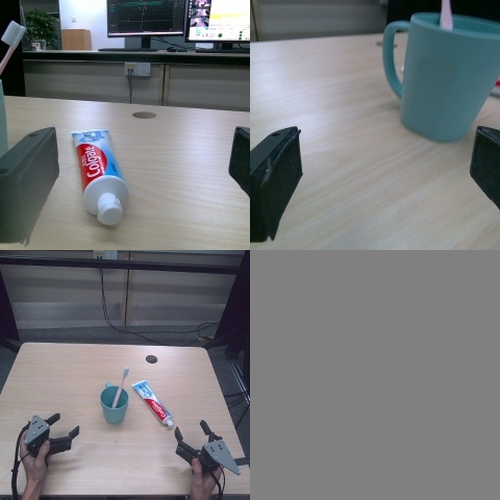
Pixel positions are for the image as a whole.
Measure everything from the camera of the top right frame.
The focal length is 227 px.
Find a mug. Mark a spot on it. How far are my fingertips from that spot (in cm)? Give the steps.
Where the fingertips would meet: at (382, 140), depth ≈ 11.4 cm
Mug: at (449, 73), depth ≈ 17.4 cm
Ahead = object depth - fingertip depth = 17.4 - 11.4 = 6.0 cm
Right of the fingertips ≈ 5.6 cm
Down from the fingertips ≈ -4.7 cm
Total distance = √(ahead² + right² + down²) = √(6.0² + 5.6² + (-4.7)²) = 9.5 cm
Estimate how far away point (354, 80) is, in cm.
31.9
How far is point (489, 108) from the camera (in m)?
0.28
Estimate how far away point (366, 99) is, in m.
0.28
